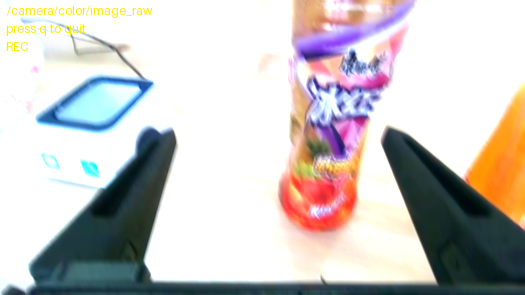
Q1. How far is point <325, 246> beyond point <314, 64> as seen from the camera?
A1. approx. 7.4 centimetres

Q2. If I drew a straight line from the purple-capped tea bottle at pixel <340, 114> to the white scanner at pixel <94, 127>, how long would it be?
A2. approx. 21.0 centimetres

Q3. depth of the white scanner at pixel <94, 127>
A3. approx. 23.7 centimetres

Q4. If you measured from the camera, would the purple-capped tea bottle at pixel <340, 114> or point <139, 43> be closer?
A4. the purple-capped tea bottle at pixel <340, 114>

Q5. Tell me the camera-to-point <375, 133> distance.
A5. approx. 33.2 centimetres

